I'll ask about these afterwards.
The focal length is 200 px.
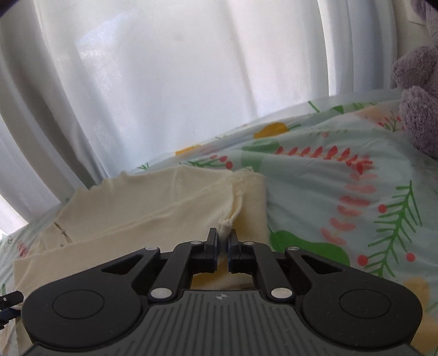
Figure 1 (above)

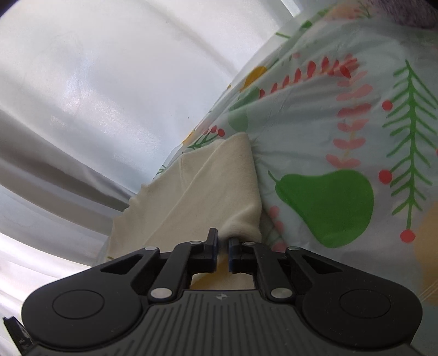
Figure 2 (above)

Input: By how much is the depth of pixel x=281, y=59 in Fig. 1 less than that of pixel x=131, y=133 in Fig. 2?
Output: 0.051 m
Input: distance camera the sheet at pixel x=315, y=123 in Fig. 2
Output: 0.164 m
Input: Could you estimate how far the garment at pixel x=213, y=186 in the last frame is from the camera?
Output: 0.195 m
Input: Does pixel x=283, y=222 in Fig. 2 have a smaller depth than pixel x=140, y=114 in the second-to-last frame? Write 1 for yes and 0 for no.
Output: 1
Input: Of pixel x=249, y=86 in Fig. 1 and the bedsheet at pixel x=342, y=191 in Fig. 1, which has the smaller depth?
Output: The bedsheet at pixel x=342, y=191 in Fig. 1
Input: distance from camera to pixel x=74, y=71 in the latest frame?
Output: 0.245 m
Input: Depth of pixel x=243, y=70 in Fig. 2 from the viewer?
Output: 0.335 m
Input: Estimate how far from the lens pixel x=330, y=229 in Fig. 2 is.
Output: 0.124 m
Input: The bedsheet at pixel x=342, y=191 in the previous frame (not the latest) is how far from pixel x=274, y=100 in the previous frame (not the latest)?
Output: 0.262 m
